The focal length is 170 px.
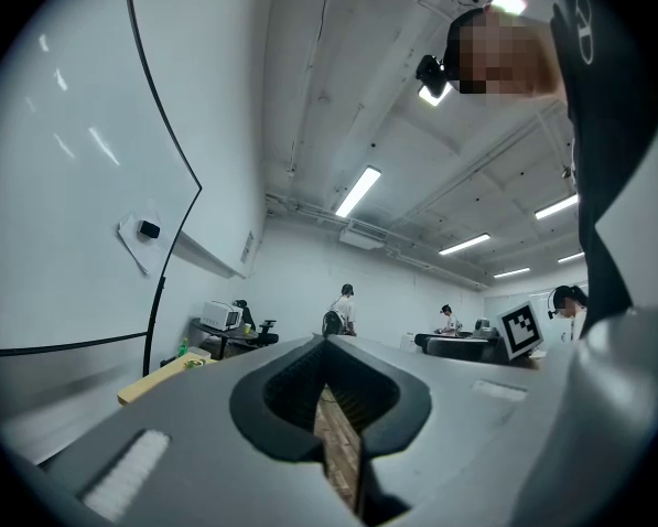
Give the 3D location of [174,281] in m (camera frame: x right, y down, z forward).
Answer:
(-1.346, 0.168, 1.143)

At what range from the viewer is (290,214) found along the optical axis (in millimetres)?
3797

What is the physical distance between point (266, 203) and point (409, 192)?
2842mm

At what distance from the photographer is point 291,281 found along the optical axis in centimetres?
355.9

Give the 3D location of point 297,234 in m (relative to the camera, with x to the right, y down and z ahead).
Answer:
(-0.752, -0.687, 3.825)

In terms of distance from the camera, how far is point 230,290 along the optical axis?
270.4 cm

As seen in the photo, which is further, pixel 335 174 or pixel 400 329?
pixel 400 329

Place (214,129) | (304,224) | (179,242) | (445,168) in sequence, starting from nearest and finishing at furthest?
(214,129)
(179,242)
(445,168)
(304,224)

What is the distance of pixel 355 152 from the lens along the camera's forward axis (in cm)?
209.7

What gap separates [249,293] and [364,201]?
3047 millimetres

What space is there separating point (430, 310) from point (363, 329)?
2.329 meters

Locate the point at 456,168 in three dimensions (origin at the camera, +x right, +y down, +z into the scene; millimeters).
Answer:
(2001, -1480, 1995)

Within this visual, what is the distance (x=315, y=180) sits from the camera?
2.789m

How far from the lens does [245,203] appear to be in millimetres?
2060

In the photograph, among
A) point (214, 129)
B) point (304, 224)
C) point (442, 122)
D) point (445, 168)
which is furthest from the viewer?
point (304, 224)

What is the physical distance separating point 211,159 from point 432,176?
9.867 ft

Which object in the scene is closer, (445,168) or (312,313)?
(445,168)

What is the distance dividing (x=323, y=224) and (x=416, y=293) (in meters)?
3.243

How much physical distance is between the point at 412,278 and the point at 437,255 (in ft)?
3.695

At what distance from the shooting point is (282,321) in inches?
130.76

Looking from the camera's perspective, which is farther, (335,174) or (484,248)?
(484,248)

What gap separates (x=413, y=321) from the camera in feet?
13.778

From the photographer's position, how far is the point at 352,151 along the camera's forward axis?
2.091 m
